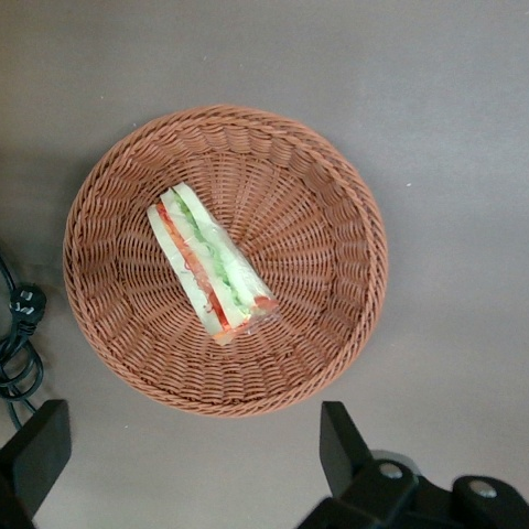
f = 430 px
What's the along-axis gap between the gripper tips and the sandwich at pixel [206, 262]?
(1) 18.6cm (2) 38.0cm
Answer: (1) 18.6cm
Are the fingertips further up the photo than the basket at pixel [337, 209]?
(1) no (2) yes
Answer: (1) no
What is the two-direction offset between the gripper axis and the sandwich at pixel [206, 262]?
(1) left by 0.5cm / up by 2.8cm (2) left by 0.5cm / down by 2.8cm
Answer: (1) left by 0.5cm / up by 2.8cm
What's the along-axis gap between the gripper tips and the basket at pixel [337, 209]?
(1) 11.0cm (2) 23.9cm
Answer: (2) 23.9cm
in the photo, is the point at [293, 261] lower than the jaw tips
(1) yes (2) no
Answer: (2) no
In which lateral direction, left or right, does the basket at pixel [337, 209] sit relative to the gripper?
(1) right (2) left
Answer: (1) right
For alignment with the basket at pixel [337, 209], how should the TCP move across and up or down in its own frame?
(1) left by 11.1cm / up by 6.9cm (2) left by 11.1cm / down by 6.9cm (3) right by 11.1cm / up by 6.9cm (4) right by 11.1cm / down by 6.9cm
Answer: (3) right by 11.1cm / up by 6.9cm
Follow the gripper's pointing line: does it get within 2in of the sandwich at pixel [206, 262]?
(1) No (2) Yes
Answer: (2) Yes
